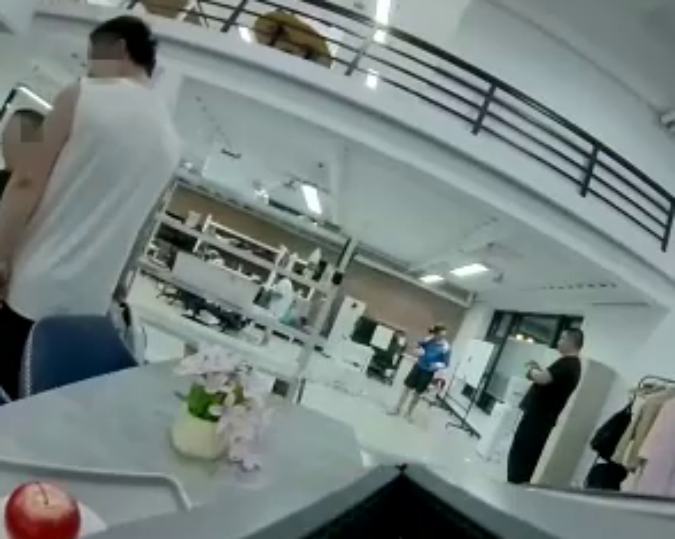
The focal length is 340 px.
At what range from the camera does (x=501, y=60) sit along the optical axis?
323.4 centimetres

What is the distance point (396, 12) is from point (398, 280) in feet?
13.205

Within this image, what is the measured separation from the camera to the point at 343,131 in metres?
2.847

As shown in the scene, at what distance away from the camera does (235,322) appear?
528.4 centimetres

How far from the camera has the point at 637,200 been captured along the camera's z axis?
2.968m

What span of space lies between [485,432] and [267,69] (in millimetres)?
5322

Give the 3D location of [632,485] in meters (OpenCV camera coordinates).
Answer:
(2.401, 1.788, 1.911)

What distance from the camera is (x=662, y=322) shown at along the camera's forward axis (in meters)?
2.706

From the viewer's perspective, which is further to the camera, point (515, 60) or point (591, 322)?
point (591, 322)

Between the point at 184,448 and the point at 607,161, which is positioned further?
the point at 607,161

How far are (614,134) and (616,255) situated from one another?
1.508 metres

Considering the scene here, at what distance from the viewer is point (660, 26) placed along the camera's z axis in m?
2.504

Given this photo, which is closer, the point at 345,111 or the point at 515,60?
the point at 345,111

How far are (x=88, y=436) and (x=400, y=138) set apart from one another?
2870mm

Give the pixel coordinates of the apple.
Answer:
(40,519)

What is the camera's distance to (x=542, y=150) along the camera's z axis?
303.6 cm

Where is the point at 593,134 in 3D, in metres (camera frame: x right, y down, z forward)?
(2.734, -1.577, 3.088)

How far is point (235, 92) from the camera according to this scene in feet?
9.521
